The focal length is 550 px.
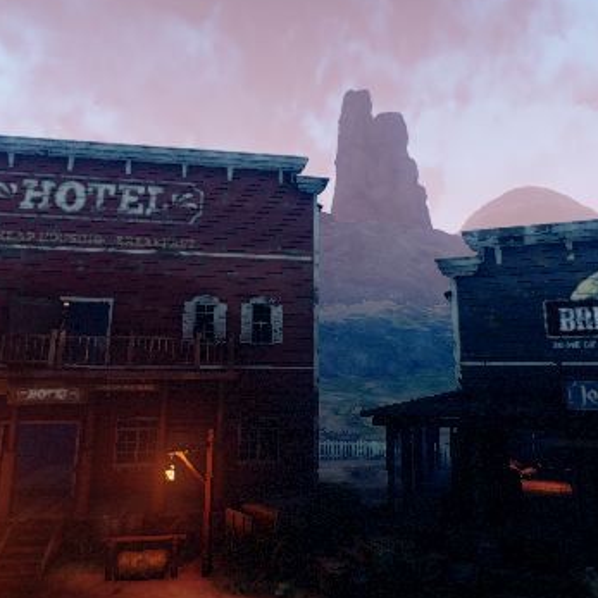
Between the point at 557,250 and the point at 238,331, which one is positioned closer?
the point at 557,250

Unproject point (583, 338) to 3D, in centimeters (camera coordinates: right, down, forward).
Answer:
(778, 102, 1508)

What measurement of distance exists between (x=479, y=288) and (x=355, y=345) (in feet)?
140

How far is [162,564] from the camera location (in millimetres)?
13818

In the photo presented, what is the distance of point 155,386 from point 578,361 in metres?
11.7

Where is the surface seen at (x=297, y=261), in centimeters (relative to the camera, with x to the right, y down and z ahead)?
(-6, -149, 2044)

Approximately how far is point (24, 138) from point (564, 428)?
1912cm

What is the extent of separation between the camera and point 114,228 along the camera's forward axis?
19639mm

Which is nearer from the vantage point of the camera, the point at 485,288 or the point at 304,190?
the point at 485,288

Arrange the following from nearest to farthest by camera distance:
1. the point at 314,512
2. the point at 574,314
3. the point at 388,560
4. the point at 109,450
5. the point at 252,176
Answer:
the point at 388,560 < the point at 314,512 < the point at 574,314 < the point at 109,450 < the point at 252,176

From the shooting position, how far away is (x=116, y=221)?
1966cm

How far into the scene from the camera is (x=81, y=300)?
19.0m

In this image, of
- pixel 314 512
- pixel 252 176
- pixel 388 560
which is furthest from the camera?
pixel 252 176

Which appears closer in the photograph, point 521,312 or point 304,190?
point 521,312

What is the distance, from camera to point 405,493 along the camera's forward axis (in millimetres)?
16770

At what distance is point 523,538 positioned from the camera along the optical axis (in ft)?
43.7

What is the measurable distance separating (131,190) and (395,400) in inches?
1254

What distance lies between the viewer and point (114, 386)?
15.9m

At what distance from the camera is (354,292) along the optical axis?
253ft

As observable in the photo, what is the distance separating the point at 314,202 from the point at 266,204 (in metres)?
1.85

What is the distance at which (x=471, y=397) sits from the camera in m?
15.4

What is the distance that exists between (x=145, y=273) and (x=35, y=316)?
12.2ft

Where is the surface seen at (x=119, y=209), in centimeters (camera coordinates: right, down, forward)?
(-644, -330, 1974)
